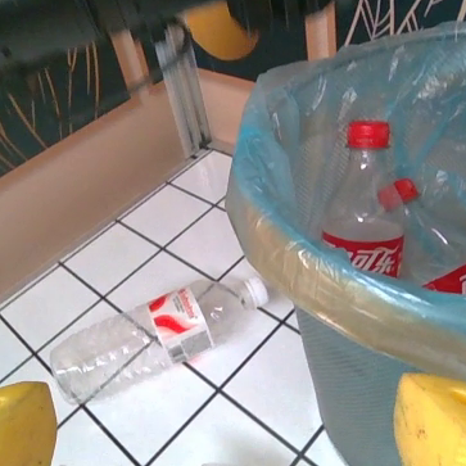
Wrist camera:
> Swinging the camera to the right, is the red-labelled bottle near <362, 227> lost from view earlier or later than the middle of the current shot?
Later
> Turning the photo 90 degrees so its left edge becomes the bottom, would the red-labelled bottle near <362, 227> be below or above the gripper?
Above
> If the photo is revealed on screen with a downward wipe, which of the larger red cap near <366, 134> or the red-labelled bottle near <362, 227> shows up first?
The larger red cap
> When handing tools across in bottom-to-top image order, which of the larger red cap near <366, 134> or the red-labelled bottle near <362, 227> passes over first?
The red-labelled bottle
